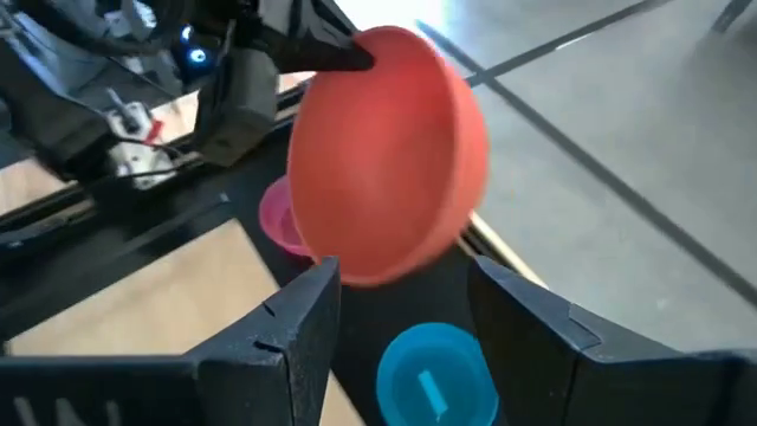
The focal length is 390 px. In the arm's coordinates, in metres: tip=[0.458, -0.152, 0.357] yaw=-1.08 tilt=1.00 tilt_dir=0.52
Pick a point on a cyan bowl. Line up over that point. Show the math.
Cyan bowl: at (432, 373)
Spot straight below the gripper: below the image
Error right in the image ≈ 0.032 m
Error up in the image ≈ 0.062 m
Image right, in the arm's axes = (cos(yaw), sin(yaw)) = (cos(-1.08), sin(-1.08)) = (0.471, -0.882)
Image up, in the arm's axes = (-sin(yaw), cos(yaw)) = (0.882, 0.471)
Move = error right × image right + error up × image up = 0.032 × (0.471, -0.882) + 0.062 × (0.882, 0.471) = (0.070, 0.001) m
Target = tip + move = (0.458, -0.152) + (0.070, 0.001) = (0.528, -0.151) m
Length of the move = √(0.070² + 0.001²) = 0.070 m
Lined up before moving (within 0.02 m)? 0.070 ≥ 0.02, so no
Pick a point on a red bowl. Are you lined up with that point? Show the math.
Red bowl: at (385, 154)
Spot straight below the gripper: below the image
Error right in the image ≈ -0.010 m
Error up in the image ≈ 0.156 m
Image right, in the arm's axes = (cos(yaw), sin(yaw)) = (cos(-1.08), sin(-1.08)) = (0.471, -0.882)
Image up, in the arm's axes = (-sin(yaw), cos(yaw)) = (0.882, 0.471)
Move = error right × image right + error up × image up = -0.010 × (0.471, -0.882) + 0.156 × (0.882, 0.471) = (0.133, 0.082) m
Target = tip + move = (0.458, -0.152) + (0.133, 0.082) = (0.591, -0.070) m
Length of the move = √(0.133² + 0.082²) = 0.156 m
Lined up (within 0.02 m)? 0.156 ≥ 0.02, so no
